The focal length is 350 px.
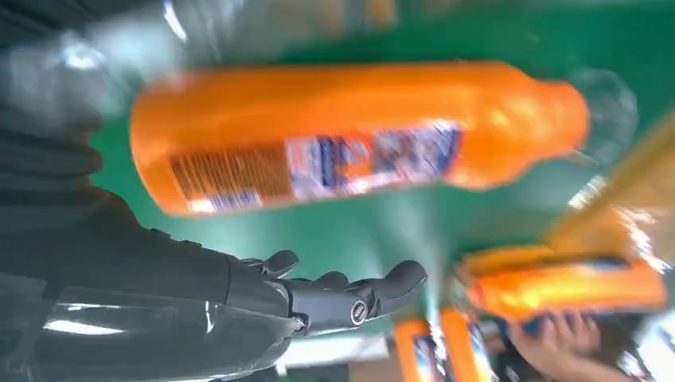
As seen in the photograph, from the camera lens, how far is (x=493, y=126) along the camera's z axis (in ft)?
0.751

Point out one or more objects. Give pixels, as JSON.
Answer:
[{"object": "orange bottle", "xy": [349, 135]}]
